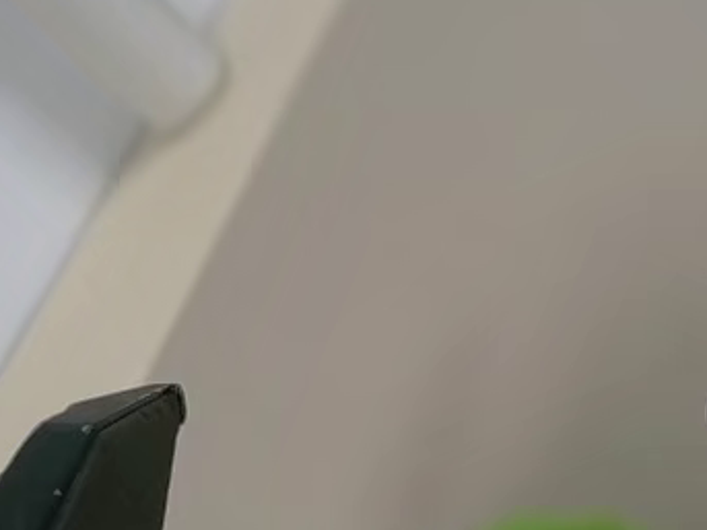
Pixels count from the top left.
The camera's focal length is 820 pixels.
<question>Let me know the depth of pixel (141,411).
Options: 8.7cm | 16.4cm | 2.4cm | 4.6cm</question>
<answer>8.7cm</answer>
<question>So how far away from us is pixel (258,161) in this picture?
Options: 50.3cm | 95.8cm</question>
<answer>50.3cm</answer>
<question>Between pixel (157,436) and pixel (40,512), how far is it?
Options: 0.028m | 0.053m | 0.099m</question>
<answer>0.028m</answer>
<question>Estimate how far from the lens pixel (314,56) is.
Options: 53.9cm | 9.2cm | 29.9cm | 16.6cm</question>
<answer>53.9cm</answer>
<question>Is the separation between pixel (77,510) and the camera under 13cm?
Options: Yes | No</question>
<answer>Yes</answer>
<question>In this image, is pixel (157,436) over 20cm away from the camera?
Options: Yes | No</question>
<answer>No</answer>
